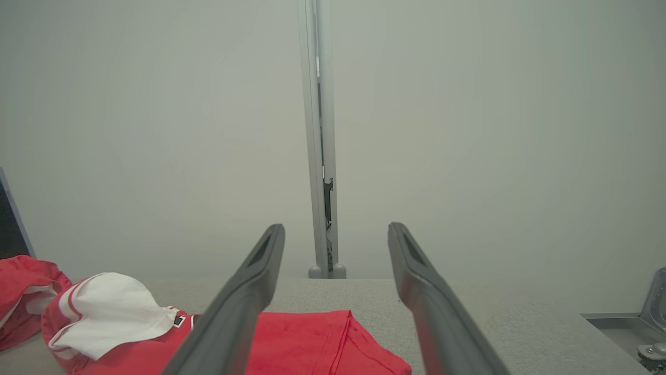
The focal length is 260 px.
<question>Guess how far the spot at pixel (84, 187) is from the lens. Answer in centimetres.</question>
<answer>about 75.0 cm</answer>
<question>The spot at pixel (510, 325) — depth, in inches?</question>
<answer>about 13.2 in</answer>
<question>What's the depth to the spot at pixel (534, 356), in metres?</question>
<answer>about 0.283 m</answer>
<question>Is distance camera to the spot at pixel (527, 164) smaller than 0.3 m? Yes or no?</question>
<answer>no</answer>
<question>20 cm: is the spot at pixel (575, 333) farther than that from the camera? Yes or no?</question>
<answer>yes</answer>
